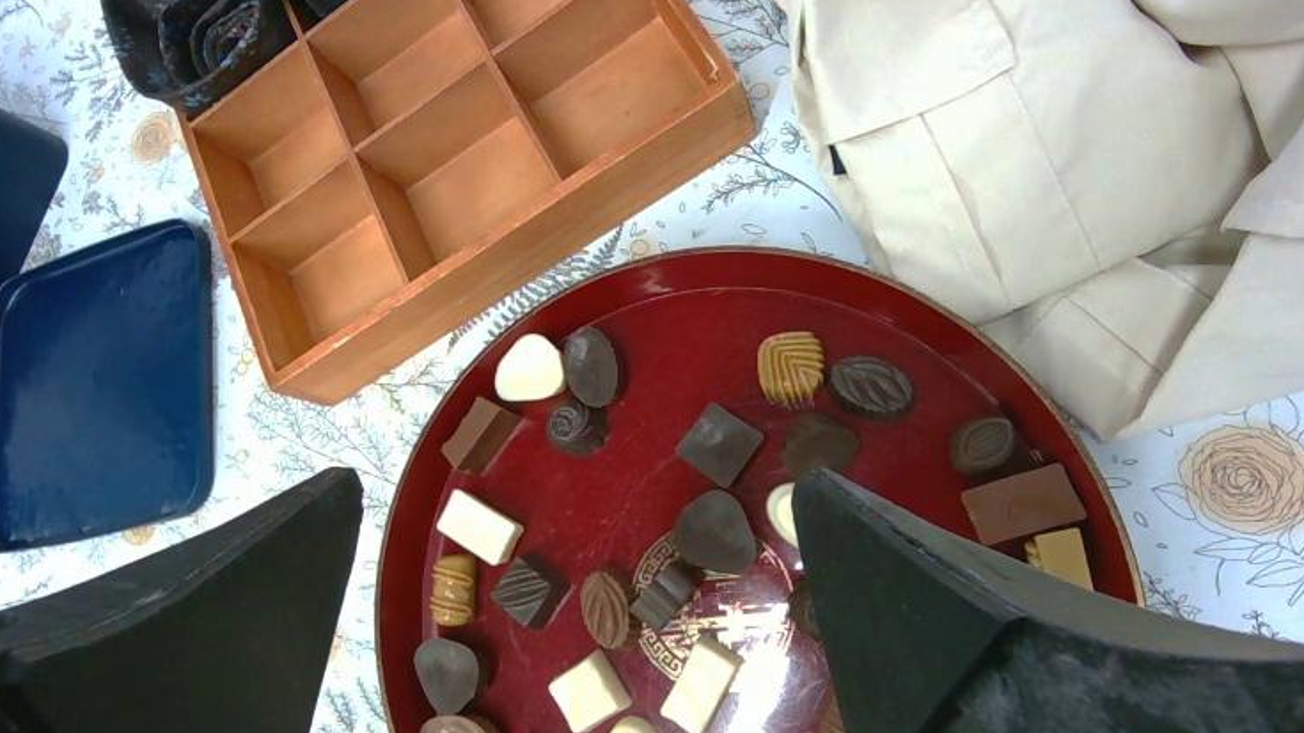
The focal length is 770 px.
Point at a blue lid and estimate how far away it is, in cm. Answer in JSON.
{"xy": [94, 391], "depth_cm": 47.7}
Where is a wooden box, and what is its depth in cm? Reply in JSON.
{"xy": [508, 98], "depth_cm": 36.3}
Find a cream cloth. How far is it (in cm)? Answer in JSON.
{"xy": [1045, 139], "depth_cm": 28.1}
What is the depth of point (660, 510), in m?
0.335
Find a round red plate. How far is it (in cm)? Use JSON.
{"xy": [685, 307], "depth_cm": 34.9}
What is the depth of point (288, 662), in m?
0.113
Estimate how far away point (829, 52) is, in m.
0.307
